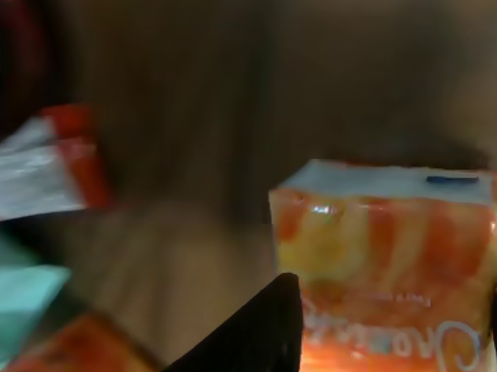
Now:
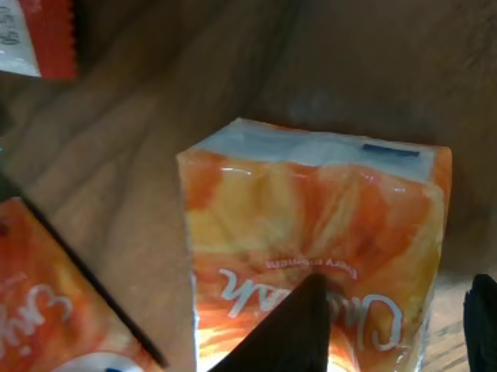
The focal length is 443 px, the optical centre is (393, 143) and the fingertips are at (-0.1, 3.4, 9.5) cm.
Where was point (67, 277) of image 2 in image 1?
[138, 366]
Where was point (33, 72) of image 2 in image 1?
[81, 206]
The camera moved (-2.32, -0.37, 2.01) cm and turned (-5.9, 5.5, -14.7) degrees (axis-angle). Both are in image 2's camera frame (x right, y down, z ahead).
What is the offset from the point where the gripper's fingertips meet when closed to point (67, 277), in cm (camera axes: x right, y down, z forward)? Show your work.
In image 1: (138, 366)
Lens distortion: small
With the camera's turn undone = (138, 366) rotated by (5.9, -5.5, 14.7) degrees = (45, 247)
Parallax in y = 247 - 277 = -30 px
Pixels from centre = 247 - 143 = 104 px
Depth = (focal length · move down - pixels from centre · move ahead) / parallax = (443 · (-0.37) - 104 · 2.01) / (-30) = (-163.91 - 209.04) / (-30) = -372.95 / (-30) = 12.4 cm
Right of the camera ≈ -9.3 cm
Down from the camera ≈ 3.8 cm
Offset = (right, down, depth) - fingertips = (-9.3, 3.8, 12.4) - (-0.1, 3.4, 9.5) = (-9.2, 0.4, 2.9) cm
If I closed now, would that point be between the fingertips? no
